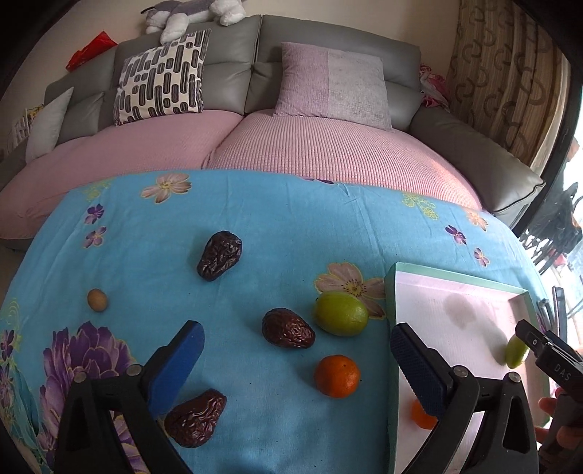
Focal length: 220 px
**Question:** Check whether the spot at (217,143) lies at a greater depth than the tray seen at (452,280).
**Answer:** yes

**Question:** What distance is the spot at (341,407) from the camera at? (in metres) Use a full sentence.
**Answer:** Measured from the camera, the spot at (341,407) is 0.151 metres away.

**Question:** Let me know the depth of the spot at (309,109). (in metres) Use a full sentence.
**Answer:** The camera sees the spot at (309,109) at a depth of 0.596 metres.

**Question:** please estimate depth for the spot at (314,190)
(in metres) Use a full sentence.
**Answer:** The spot at (314,190) lies at roughly 0.336 metres from the camera.

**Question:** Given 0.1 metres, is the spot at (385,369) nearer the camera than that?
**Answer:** no

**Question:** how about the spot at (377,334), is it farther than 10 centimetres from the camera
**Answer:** yes

